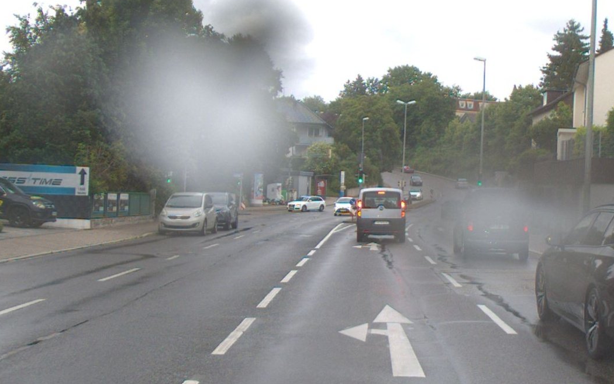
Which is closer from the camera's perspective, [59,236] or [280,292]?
[280,292]

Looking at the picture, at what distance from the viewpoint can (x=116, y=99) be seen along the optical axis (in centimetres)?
4243

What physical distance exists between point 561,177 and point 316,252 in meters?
25.2

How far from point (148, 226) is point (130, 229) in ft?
11.0

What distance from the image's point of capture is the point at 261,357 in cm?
926

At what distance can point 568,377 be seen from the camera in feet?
26.7

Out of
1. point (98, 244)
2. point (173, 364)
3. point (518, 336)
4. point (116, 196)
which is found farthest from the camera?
point (116, 196)

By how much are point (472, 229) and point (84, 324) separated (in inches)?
565

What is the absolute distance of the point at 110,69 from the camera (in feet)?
140

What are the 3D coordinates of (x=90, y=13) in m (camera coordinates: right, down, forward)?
(-9.99, -7.87, 44.70)

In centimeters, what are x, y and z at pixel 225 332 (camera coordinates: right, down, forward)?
(-92, 152, 1082)

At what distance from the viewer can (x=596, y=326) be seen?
8.23 meters

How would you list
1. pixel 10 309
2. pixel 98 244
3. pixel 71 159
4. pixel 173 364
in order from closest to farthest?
pixel 173 364, pixel 10 309, pixel 98 244, pixel 71 159

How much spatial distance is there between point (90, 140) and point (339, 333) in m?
28.1

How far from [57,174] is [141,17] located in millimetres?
15553

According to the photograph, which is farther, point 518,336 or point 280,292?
point 280,292

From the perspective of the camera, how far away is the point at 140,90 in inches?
1758

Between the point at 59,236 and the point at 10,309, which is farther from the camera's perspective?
the point at 59,236

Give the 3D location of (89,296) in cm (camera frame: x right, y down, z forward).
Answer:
(-326, 150, 1455)

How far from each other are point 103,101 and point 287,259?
2078 cm

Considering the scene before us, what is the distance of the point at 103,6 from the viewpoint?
49837 millimetres

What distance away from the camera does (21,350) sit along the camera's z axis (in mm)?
9632

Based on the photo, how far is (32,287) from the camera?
15796 mm
